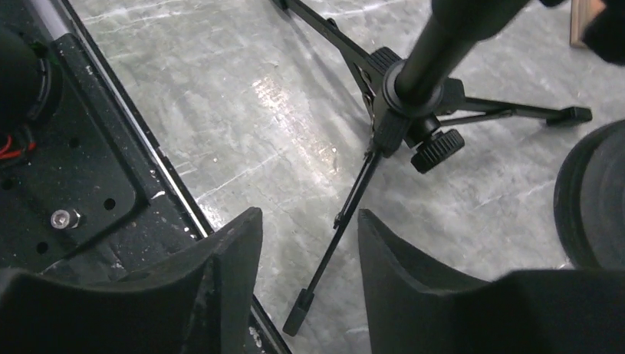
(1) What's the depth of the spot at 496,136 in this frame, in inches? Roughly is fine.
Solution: 7 inches.
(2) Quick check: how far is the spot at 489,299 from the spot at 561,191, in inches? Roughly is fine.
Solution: 7 inches.
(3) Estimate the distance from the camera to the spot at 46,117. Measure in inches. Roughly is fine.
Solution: 7 inches.
